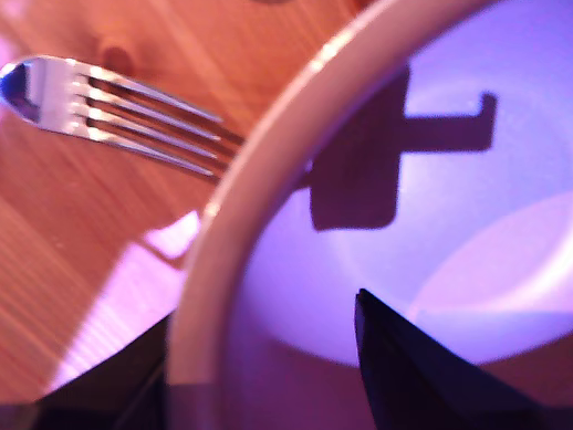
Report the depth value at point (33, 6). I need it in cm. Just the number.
16.5
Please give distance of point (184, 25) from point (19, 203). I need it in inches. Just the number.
3.6
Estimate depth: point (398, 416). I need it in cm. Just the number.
10.2
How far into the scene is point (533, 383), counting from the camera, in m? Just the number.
0.222
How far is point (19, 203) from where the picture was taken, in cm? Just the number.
19.0
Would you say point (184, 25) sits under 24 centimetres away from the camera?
Yes
